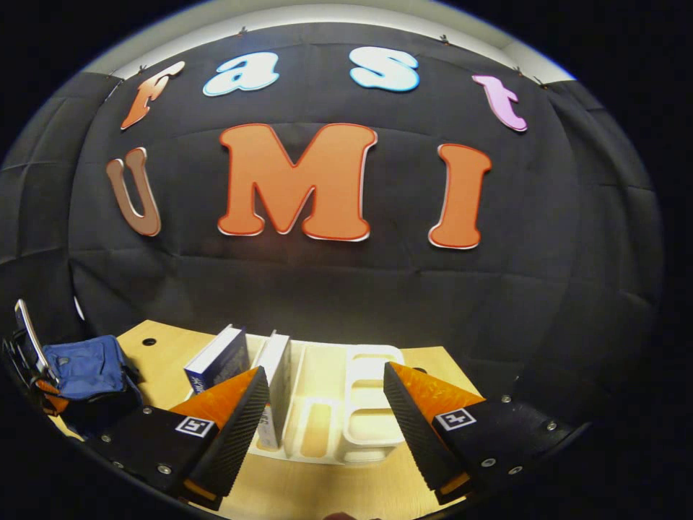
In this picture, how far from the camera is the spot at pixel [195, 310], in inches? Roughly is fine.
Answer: 23
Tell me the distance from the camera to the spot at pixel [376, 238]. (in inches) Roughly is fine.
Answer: 21
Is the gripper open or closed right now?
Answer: The gripper is open, with a gap between its two fingers.
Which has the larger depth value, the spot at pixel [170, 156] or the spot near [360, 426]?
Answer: spot at pixel [170, 156]
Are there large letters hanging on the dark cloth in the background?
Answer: Yes, colorful letters are hanging on the dark cloth.
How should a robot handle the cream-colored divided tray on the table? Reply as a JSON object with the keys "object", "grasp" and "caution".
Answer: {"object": "cream-colored divided tray", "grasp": "hold it firmly by the rim and keep it level", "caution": "take out anything standing in it before lifting so nothing tips out"}
